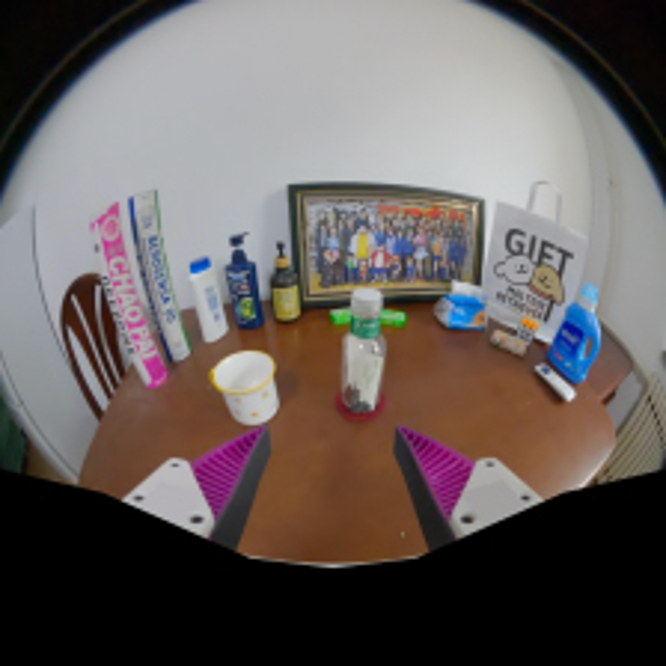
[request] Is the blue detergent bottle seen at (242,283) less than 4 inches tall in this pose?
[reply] Nope.
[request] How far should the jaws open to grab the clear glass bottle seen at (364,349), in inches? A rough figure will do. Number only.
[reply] 2
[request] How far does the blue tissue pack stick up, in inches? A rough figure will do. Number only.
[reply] 3
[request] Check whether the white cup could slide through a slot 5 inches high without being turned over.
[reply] Yep.
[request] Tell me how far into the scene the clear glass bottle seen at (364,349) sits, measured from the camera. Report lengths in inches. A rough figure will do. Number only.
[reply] 13
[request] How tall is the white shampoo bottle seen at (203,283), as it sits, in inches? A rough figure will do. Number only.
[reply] 7
